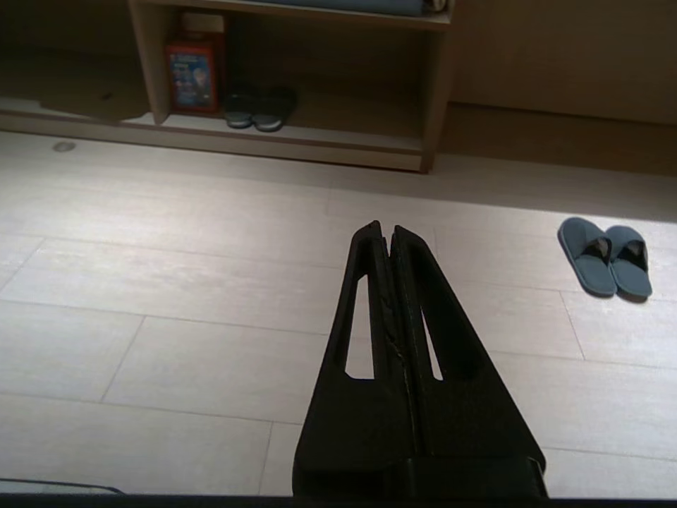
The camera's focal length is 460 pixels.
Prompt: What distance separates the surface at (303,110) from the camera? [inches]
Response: Roughly 58.5 inches

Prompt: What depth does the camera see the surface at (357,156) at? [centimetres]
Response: Roughly 136.7 centimetres

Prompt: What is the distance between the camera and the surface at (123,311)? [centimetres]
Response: Roughly 93.4 centimetres

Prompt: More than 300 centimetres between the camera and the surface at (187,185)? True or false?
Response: False

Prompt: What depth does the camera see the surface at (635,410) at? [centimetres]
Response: Roughly 82.9 centimetres

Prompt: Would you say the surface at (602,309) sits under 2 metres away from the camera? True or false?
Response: True

